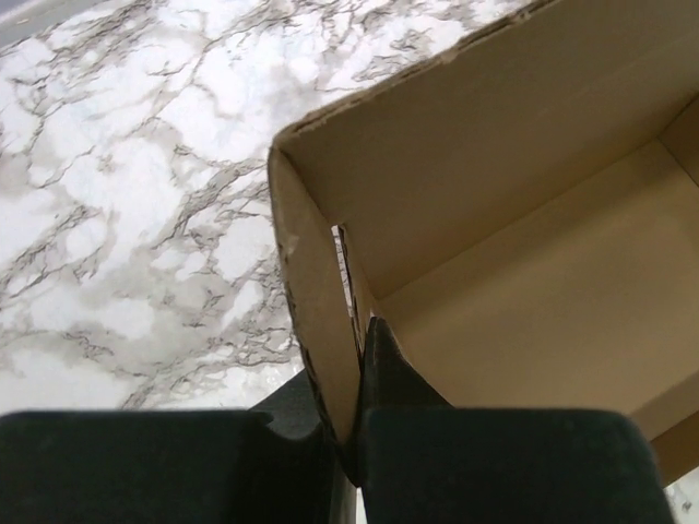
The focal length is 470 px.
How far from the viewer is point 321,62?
1.267 feet

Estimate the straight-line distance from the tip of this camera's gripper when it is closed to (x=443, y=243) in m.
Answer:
0.146

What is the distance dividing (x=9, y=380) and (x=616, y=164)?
47.7 cm

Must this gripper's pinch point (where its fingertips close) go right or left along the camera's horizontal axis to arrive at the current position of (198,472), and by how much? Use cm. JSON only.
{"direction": "left", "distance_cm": 1.6}

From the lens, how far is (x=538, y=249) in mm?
333

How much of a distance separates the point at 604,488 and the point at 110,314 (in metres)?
0.389

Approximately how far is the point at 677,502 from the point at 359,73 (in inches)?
15.34

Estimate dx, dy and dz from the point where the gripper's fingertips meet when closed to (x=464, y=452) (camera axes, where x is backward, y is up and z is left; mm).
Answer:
(117, 7, -2)

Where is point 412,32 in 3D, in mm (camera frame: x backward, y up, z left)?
(-383, 187, -52)

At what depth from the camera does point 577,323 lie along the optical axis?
322 mm

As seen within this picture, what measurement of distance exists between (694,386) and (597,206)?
0.466ft

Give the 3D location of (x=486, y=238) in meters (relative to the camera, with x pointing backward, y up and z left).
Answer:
(-0.335, 0.017, -0.099)

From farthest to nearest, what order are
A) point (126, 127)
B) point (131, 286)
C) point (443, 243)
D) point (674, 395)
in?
point (126, 127), point (131, 286), point (674, 395), point (443, 243)

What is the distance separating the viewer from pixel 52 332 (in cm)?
36.9

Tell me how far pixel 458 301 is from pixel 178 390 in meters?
0.211

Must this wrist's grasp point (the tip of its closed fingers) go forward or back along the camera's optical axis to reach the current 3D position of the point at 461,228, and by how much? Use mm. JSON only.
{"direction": "forward", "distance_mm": 121}

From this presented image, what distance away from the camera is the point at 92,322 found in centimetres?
36.7

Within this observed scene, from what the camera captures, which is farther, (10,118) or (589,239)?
(10,118)

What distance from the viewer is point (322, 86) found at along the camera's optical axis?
15.05 inches

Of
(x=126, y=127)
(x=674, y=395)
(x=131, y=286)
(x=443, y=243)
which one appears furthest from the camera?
(x=126, y=127)

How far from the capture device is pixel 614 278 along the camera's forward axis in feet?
1.061

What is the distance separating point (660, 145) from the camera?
335mm

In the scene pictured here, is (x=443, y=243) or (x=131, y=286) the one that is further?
(x=131, y=286)

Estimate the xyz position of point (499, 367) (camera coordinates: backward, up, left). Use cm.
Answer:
(-32.3, -7.4, -10.6)

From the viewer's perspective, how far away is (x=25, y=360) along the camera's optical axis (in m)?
0.367

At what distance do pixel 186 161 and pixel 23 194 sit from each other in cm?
13.1
